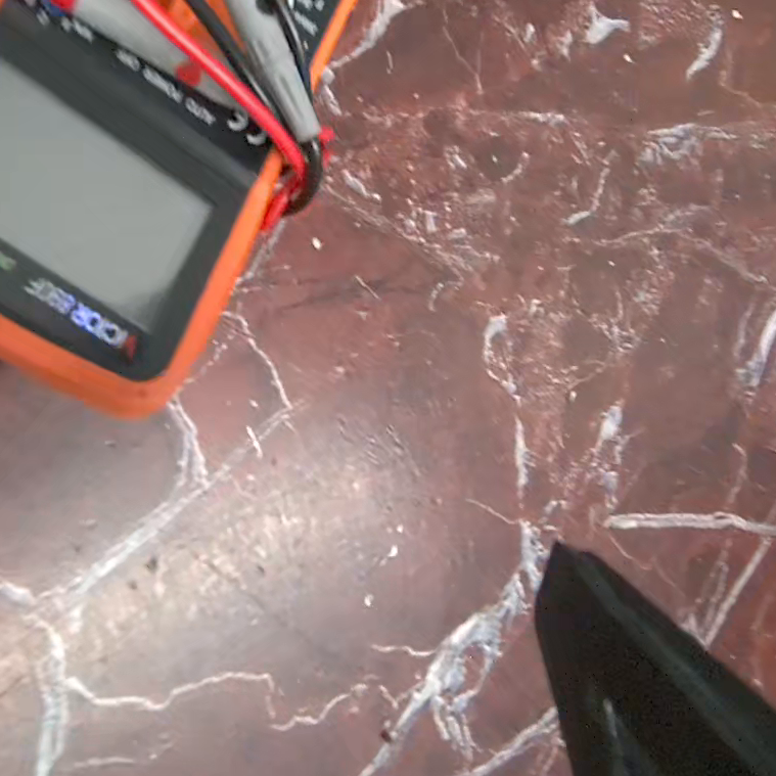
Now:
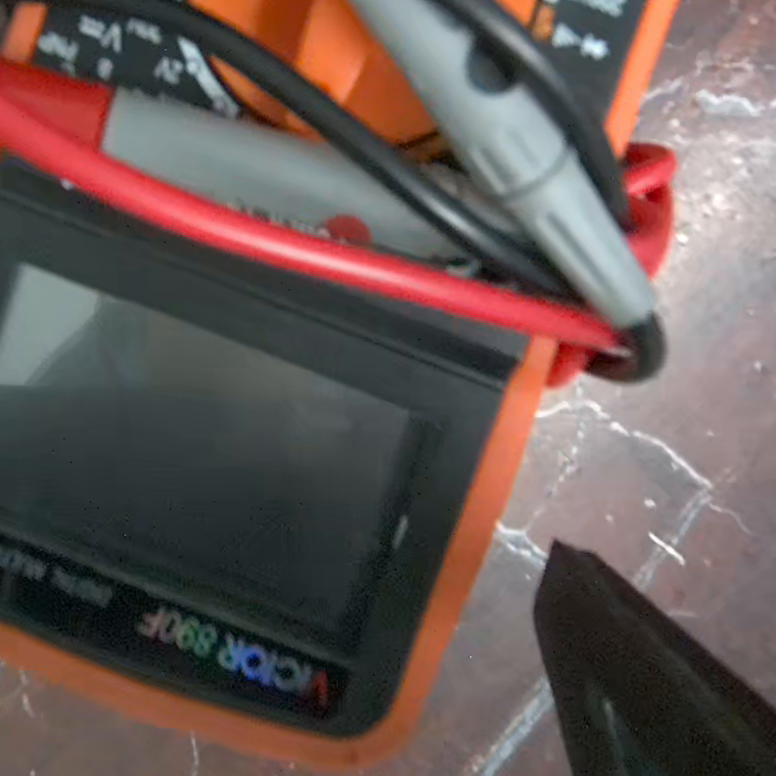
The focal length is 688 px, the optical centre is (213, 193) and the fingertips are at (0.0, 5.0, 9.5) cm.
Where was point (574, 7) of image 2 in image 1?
[295, 20]
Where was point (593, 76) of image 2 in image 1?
[302, 48]
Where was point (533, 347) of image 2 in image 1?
[259, 187]
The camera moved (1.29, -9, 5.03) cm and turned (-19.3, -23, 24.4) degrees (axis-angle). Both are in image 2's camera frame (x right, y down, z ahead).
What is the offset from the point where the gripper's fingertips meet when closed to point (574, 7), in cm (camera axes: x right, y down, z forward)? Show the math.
In image 1: (295, 20)
Lens distortion: small
Without the rotation = (295, 20) rotated by (19.3, 23, -24.4) degrees = (473, -396)
Disparity in y = -396 - 7 = -403 px
Pixels from centre = -396 - 193 = -589 px
Depth = (focal length * move down - pixels from centre * move ahead) / disparity = (688 * (-9) - (-589) * 5.03) / (-403) = (-6192 - (-2962.67)) / (-403) = -3229.33 / (-403) = 8.0 cm
Right of the camera: about 4.2 cm
Down from the camera: about -2.0 cm
Offset = (right, down, depth) - fingertips = (4.2, -2.0, 8.0) - (0.0, 5.0, 9.5) = (4.2, -7.0, -1.5) cm
If I closed now, would that point be between the fingertips? no
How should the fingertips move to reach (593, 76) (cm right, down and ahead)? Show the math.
In image 1: (302, 48)
Lens distortion: small
Without the rotation = (302, 48) rotated by (19.3, 23, -24.4) degrees = (496, -364)
Disparity in y = -364 - 76 = -440 px
Pixels from centre = -364 - 193 = -557 px
Depth = (focal length * move down - pixels from centre * move ahead) / disparity = (688 * (-9) - (-557) * 5.03) / (-440) = (-6192 - (-2801.71)) / (-440) = -3390.29 / (-440) = 7.7 cm
Right of the camera = (x - centre x) * depth / focal length = (593 - 213) * 7.7 / 688 = 4.3 cm
Down from the camera = (y - centre y) * depth / focal length = (76 - 193) * 7.7 / 688 = -1.3 cm
Offset = (right, down, depth) - fingertips = (4.3, -1.3, 7.7) - (0.0, 5.0, 9.5) = (4.3, -6.3, -1.8) cm
If I closed now, would that point be between the fingertips? no
